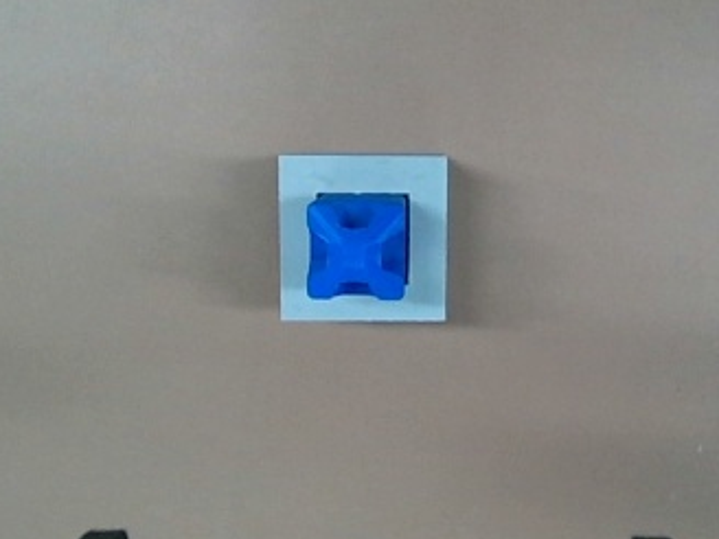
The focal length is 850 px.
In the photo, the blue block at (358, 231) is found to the left of the gripper.
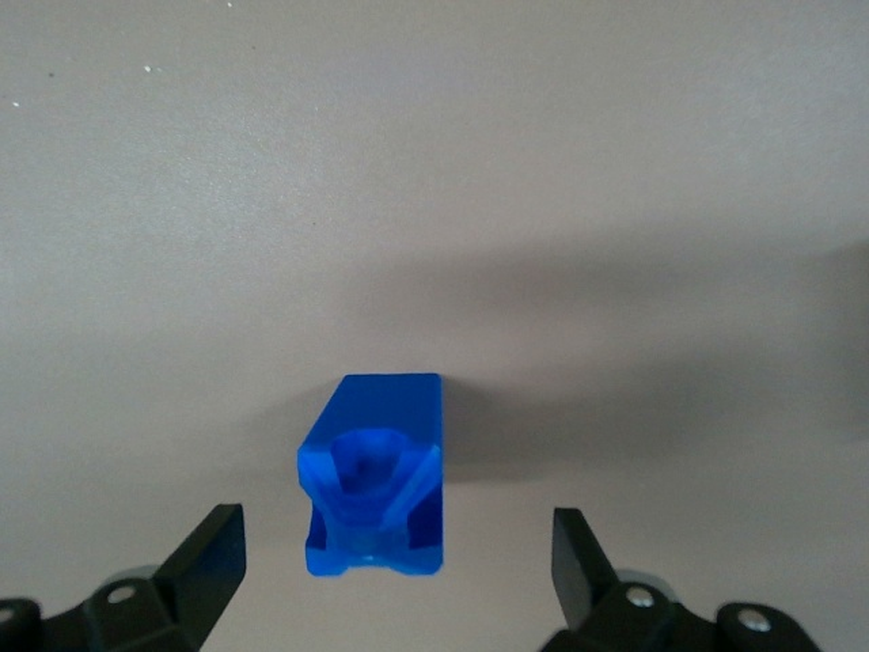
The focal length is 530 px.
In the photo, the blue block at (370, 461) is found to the left of the gripper.
